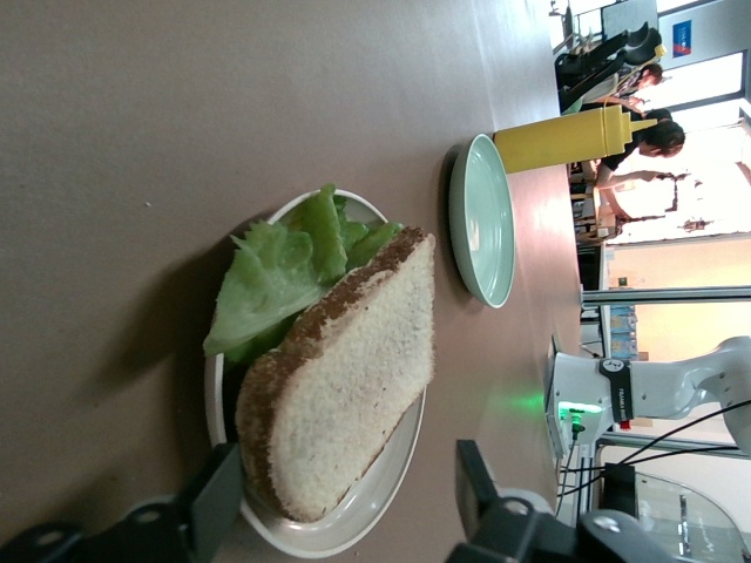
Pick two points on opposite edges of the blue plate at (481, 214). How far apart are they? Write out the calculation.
Physical span ≈ 18.7 cm
Opposite edges: (477, 136), (485, 304)
Apparent span = √((485 − 477)² + (304 − 136)²) = 168 px
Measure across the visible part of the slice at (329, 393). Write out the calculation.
Physical span ≈ 14.4 cm
Opposite edges: (251, 489), (432, 269)
Apparent span = √((432 − 251)² + (489 − 269)²) = 285 px
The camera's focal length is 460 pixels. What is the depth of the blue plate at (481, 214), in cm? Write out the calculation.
Depth = focal length × physical span / apparent span = 460 × 18.7 / 168 = 51.2 cm
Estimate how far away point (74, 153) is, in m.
0.16
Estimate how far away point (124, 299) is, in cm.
17.3
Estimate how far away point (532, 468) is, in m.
0.76
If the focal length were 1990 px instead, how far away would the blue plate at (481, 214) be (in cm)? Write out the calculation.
Depth = focal length × physical span / apparent span = 1990 × 18.7 / 168 = 221.5 cm
